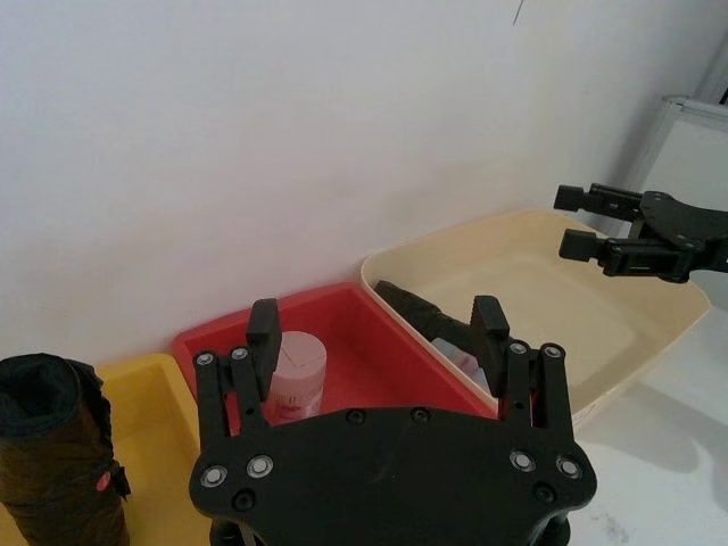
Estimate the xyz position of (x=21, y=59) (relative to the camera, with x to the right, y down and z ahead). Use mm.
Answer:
(-164, -103, 213)

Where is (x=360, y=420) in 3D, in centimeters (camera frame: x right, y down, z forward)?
(-0.1, 3.9, 11.9)

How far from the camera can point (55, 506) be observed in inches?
8.41

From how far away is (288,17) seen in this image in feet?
0.961

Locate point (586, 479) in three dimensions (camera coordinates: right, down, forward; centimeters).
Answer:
(5.3, 4.8, 10.4)

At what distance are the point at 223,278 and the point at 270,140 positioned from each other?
11.7cm

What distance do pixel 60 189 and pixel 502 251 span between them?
56.4 centimetres

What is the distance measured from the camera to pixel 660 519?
0.374 meters

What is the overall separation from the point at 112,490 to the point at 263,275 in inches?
7.79

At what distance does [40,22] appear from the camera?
21.2 centimetres

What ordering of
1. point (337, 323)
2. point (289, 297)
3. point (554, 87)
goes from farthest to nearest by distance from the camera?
point (554, 87) > point (337, 323) > point (289, 297)

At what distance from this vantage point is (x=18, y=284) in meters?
0.259

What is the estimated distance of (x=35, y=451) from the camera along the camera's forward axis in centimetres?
18.5

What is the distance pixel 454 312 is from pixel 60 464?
45.6 cm

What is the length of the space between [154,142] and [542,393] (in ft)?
0.850

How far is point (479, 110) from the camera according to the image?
48.1 centimetres

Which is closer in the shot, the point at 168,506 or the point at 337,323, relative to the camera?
the point at 168,506

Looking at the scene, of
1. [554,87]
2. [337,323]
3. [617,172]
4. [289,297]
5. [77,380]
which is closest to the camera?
[77,380]

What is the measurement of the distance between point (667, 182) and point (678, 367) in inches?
17.68

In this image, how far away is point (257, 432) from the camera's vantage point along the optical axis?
0.117 m

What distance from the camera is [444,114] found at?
0.447m

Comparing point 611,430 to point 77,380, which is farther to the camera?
point 611,430
